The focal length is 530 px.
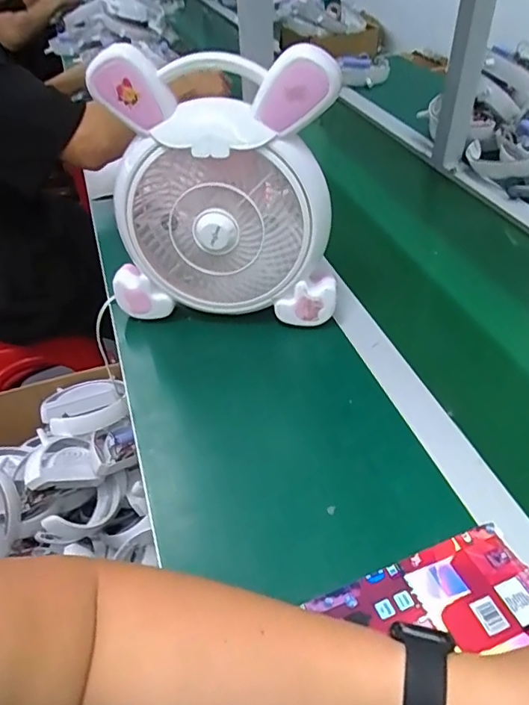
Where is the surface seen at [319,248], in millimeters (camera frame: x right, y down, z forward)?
(57, -109, 552)

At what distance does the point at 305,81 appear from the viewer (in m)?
0.445

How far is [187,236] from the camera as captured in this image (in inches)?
22.35

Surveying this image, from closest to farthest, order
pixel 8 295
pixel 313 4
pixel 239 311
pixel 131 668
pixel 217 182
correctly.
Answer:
pixel 131 668, pixel 217 182, pixel 239 311, pixel 8 295, pixel 313 4

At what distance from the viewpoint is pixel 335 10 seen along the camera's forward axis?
1203 mm

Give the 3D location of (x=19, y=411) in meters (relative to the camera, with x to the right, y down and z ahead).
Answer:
(-0.444, 0.106, 0.955)

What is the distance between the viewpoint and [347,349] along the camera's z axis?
569 mm

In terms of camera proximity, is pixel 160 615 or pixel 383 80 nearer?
pixel 160 615

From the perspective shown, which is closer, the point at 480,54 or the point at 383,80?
the point at 480,54

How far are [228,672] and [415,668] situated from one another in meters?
0.104

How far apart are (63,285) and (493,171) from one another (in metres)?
0.853

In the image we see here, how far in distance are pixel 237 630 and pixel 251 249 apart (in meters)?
0.361

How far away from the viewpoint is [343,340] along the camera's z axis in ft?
1.914

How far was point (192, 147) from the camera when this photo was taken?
486 mm

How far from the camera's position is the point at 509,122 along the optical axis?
0.890 metres

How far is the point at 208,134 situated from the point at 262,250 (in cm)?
12.4

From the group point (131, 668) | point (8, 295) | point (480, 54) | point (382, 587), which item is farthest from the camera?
point (8, 295)

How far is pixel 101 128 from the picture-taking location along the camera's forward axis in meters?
0.724

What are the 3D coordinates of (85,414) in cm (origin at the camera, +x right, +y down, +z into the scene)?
(-29.5, 10.1, 86.8)

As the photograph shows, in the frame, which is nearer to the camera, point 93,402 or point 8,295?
point 93,402

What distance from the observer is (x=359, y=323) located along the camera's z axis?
58.6 centimetres

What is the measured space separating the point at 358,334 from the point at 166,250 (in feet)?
0.812

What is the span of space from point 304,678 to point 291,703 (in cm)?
1.4
